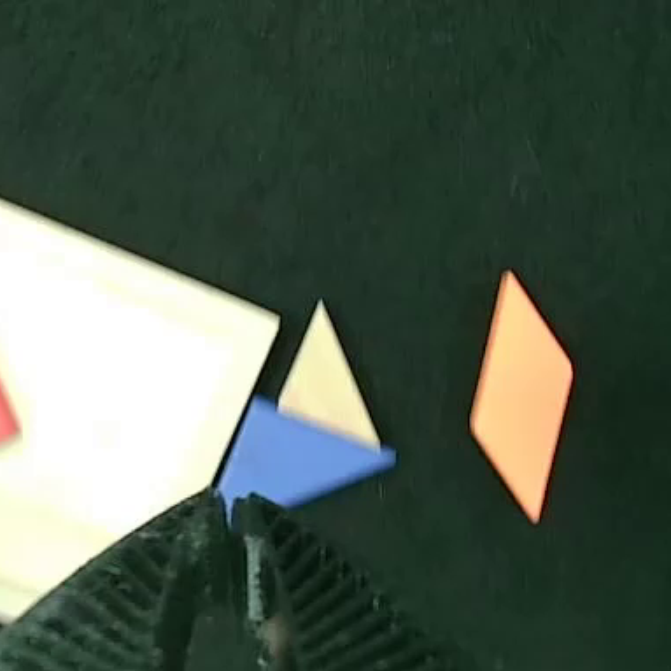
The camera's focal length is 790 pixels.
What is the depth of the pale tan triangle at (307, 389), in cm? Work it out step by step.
Physical size ≈ 2.4 cm
Endpoints: (278, 402), (351, 372)
Size in the image = √((351 − 278)² + (402 − 372)²) = 79 px
Distance = focal length × physical size / size in the image = 790 × 2.4 / 79 = 24.0 cm
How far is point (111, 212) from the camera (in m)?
0.25
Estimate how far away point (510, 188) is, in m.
0.24
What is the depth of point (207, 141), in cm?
24.2
